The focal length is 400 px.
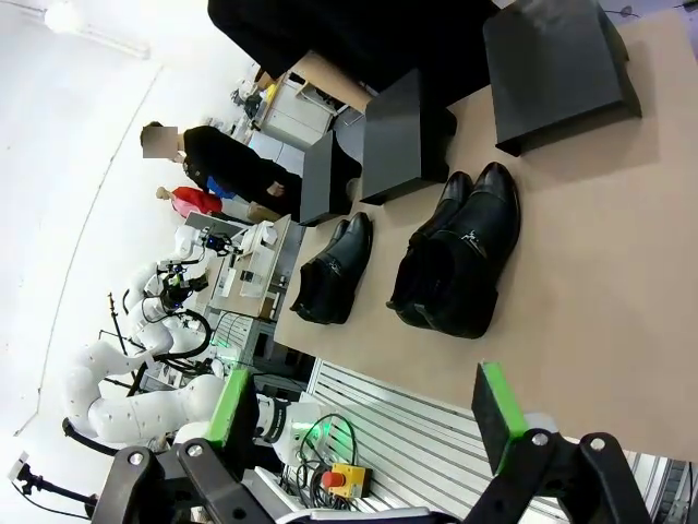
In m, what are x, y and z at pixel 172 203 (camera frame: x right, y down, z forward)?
(-2.168, -0.810, 4.468)

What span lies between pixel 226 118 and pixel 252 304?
4007 mm

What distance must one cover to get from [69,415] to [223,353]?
59.59 inches

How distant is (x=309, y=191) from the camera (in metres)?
1.155

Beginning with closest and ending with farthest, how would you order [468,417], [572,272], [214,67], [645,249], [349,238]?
[645,249] < [572,272] < [468,417] < [349,238] < [214,67]

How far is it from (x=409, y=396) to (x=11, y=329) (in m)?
4.912

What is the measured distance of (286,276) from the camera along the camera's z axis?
7.066ft

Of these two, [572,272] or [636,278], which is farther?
[572,272]

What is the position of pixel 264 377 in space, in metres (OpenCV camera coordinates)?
(-0.472, 0.594, 2.101)

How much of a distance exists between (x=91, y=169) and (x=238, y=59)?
2431mm

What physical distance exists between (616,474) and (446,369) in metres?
0.506

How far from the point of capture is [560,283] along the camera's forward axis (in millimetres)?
441

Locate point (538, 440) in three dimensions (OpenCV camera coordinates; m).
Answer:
(0.050, 0.045, 0.090)

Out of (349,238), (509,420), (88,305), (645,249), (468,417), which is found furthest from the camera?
(88,305)

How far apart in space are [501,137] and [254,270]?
1815mm

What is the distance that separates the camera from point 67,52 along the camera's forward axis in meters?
4.025

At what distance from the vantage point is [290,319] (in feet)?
3.852

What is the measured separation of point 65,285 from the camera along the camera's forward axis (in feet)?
12.707

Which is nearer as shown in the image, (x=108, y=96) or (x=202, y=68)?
(x=108, y=96)

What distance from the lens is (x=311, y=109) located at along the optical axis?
4424 mm

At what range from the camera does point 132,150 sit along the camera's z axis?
451.5 centimetres

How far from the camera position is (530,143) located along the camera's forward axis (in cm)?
54.7

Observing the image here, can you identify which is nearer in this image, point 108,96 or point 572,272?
point 572,272
